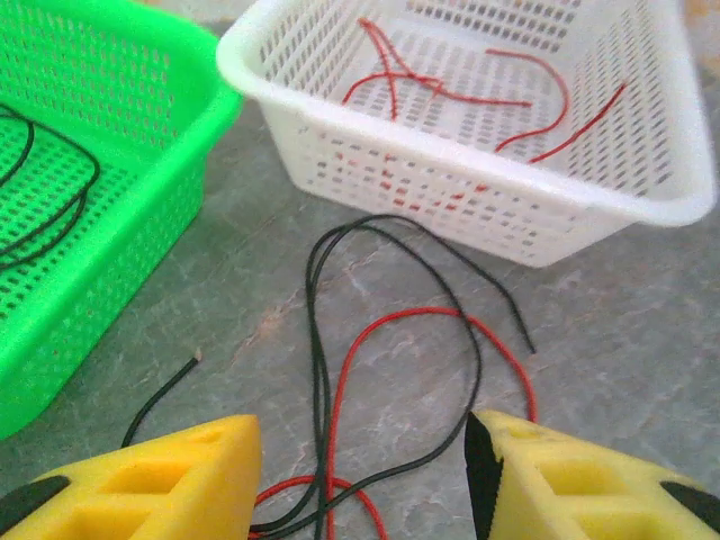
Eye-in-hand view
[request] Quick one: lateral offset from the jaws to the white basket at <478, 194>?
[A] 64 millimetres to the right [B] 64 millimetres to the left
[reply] [A] 64 millimetres to the right
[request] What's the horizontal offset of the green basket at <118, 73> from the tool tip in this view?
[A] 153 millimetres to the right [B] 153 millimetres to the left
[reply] [B] 153 millimetres to the left
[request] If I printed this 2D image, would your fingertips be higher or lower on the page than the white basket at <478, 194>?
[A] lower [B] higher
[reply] [A] lower
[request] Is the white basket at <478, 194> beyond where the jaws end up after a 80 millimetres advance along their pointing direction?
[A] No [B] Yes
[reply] [B] Yes
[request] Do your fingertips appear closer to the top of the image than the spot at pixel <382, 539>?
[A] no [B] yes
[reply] [B] yes
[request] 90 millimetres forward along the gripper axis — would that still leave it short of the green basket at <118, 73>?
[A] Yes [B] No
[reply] [A] Yes
